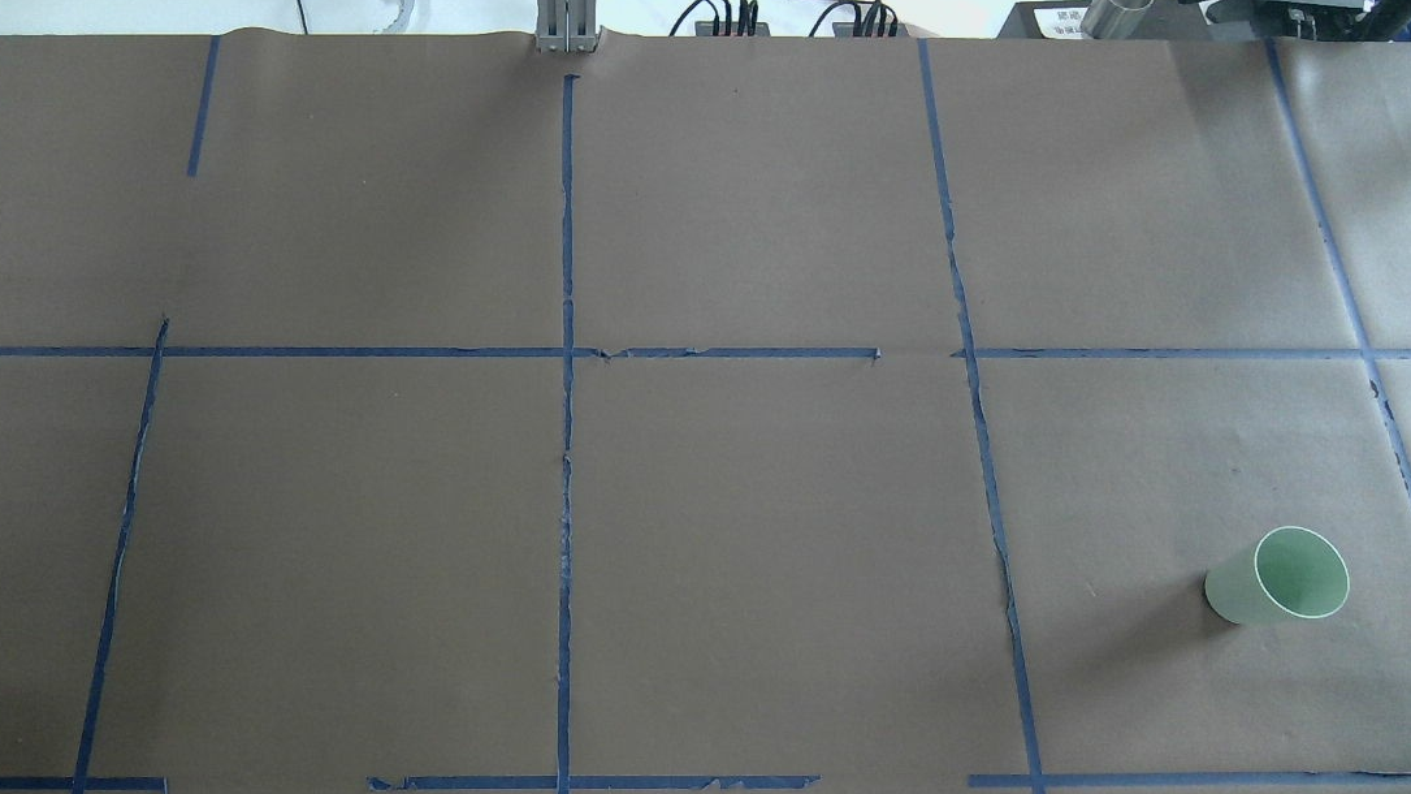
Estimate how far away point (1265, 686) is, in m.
0.790
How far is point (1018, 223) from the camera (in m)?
0.952
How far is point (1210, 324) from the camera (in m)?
0.907
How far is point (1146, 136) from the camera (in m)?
0.992
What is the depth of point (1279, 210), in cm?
97.0
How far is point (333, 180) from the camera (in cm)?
97.0
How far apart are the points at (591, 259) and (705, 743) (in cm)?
49.0
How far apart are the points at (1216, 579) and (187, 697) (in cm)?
90.7
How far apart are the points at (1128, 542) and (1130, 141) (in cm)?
46.3
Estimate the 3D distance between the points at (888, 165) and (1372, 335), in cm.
50.5
